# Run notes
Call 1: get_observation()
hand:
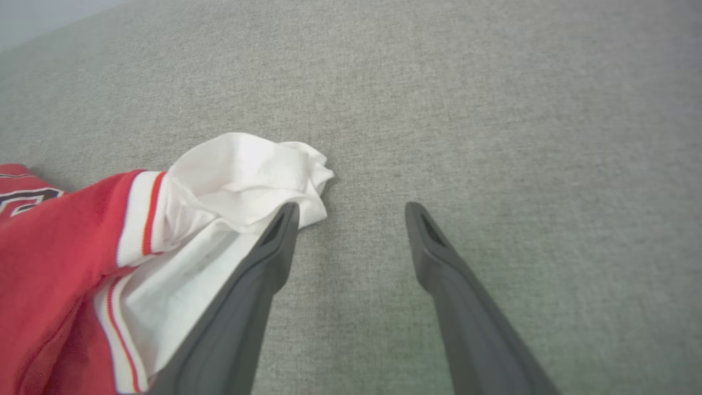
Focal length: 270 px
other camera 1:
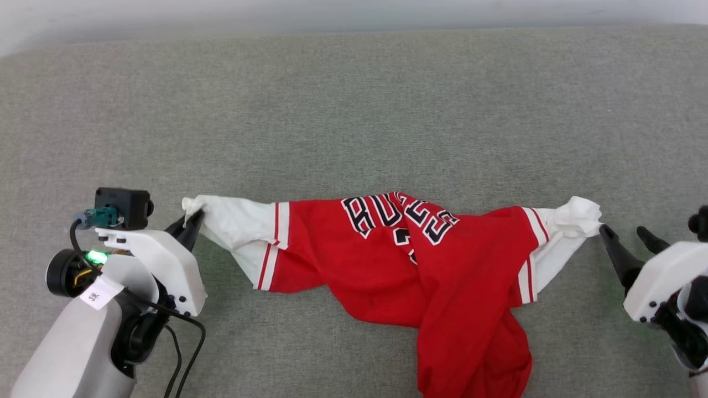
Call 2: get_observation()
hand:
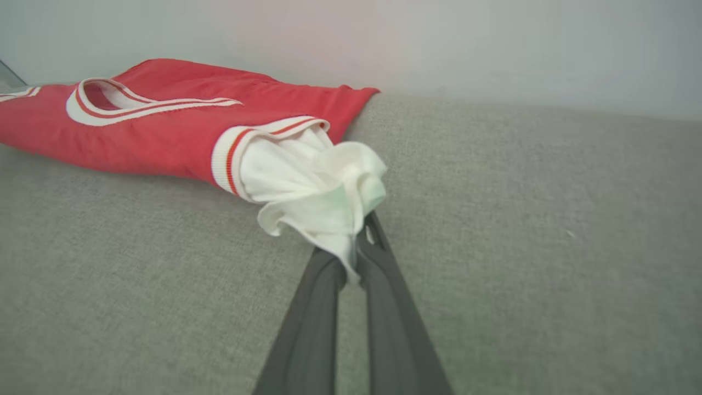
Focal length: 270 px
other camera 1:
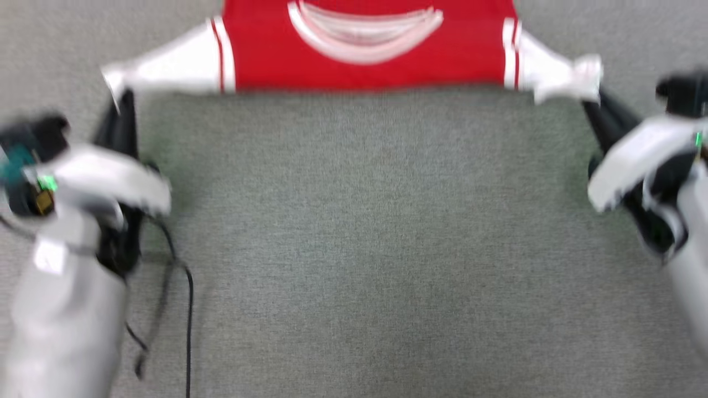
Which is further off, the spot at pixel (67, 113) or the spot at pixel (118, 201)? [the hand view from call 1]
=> spot at pixel (67, 113)
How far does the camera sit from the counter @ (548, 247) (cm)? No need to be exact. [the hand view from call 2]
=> 14
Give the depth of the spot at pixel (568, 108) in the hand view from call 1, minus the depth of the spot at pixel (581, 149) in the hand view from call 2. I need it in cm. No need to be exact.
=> -6
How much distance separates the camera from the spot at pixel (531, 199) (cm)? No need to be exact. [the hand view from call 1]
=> 12
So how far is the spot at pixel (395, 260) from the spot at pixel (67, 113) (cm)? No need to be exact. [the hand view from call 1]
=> 28
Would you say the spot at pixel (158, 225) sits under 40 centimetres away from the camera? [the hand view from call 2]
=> Yes.
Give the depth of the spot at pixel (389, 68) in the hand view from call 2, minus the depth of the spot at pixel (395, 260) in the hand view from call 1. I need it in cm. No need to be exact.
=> 27
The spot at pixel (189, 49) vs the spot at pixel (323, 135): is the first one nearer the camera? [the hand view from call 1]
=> No.
